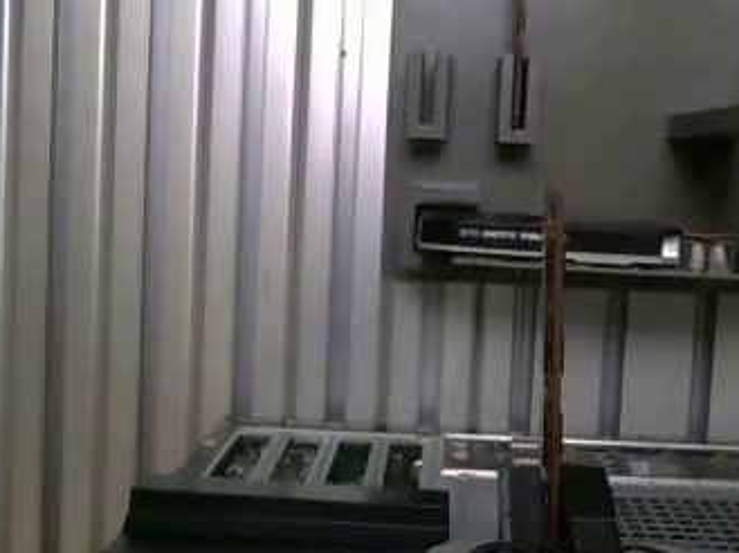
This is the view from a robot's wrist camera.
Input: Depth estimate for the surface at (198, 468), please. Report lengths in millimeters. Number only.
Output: 331
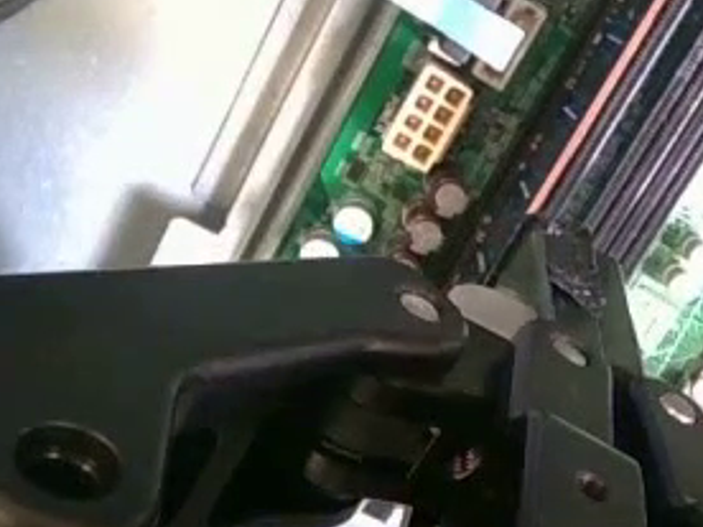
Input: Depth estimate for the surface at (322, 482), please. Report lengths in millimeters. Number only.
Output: 107
